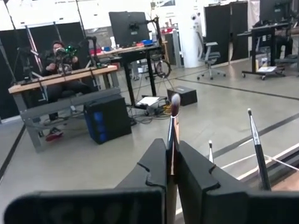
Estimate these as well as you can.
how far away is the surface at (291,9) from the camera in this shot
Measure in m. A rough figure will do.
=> 3.38 m.
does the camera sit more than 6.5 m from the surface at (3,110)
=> No.
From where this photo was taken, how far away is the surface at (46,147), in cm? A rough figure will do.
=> 258 cm.
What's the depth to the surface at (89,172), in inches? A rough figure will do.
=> 74 in.
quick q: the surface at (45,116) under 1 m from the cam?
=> No.
